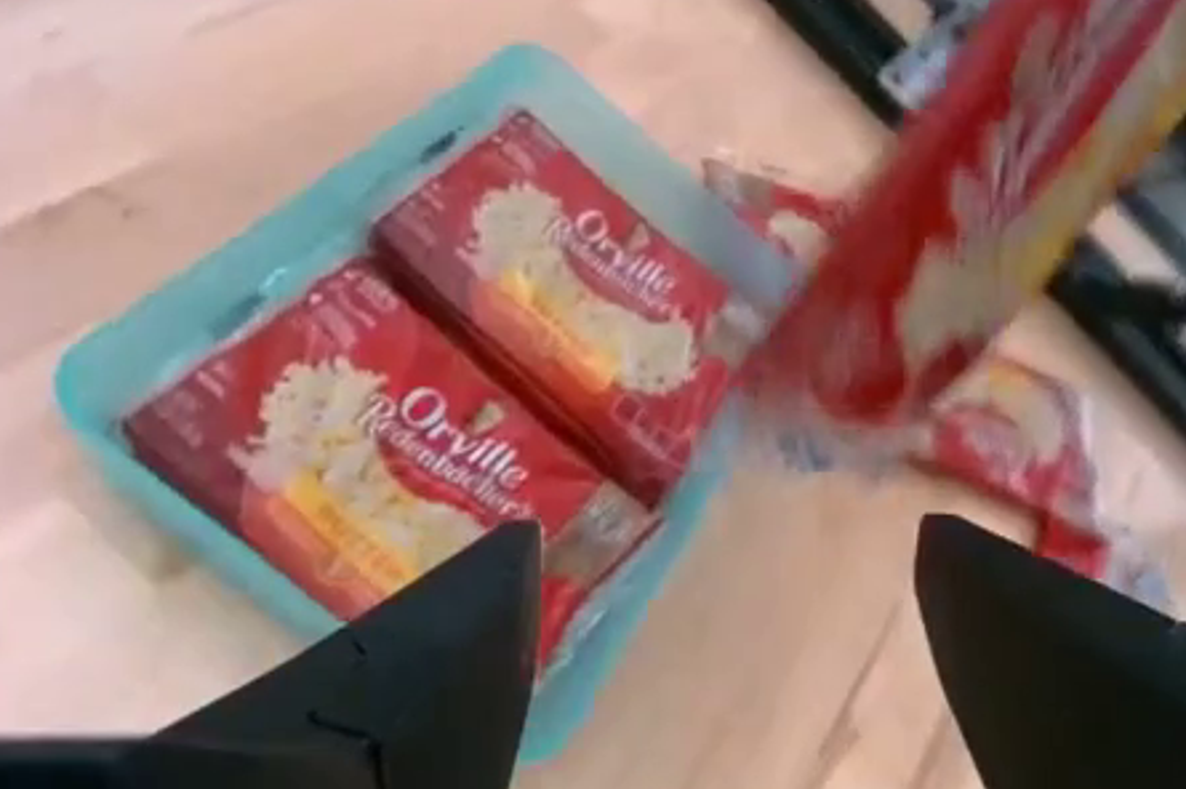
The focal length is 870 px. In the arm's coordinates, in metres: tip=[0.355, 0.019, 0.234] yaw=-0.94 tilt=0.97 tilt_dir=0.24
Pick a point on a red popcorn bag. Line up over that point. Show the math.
Red popcorn bag: pixel (337, 435)
Going straight down, the gripper lands at: (348, 767)
Error right in the picture ≈ -0.029 m
Error up in the picture ≈ 0.101 m
Picture right, in the arm's axes = (cos(yaw), sin(yaw)) = (cos(-0.94), sin(-0.94)) = (0.590, -0.808)
Picture up, in the arm's axes = (-sin(yaw), cos(yaw)) = (0.808, 0.590)
Move = error right × picture right + error up × picture up = -0.029 × (0.590, -0.808) + 0.101 × (0.808, 0.590) = (0.064, 0.083) m
New position = tip + move = (0.355, 0.019) + (0.064, 0.083) = (0.419, 0.102) m
Length of the move = √(0.064² + 0.083²) = 0.105 m
Lined up before moving (within 0.02 m)? 0.105 ≥ 0.02, so no
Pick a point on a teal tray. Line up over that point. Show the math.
Teal tray: pixel (294, 246)
Going straight down, the gripper lands at: (348, 767)
Error right in the picture ≈ -0.058 m
Error up in the picture ≈ 0.166 m
Picture right, in the arm's axes = (cos(yaw), sin(yaw)) = (cos(-0.94), sin(-0.94)) = (0.590, -0.808)
Picture up, in the arm's axes = (-sin(yaw), cos(yaw)) = (0.808, 0.590)
Move = error right × picture right + error up × picture up = -0.058 × (0.590, -0.808) + 0.166 × (0.808, 0.590) = (0.100, 0.145) m
New position = tip + move = (0.355, 0.019) + (0.100, 0.145) = (0.455, 0.164) m
Length of the move = √(0.100² + 0.145²) = 0.176 m
Lined up before moving (within 0.02 m)? 0.176 ≥ 0.02, so no
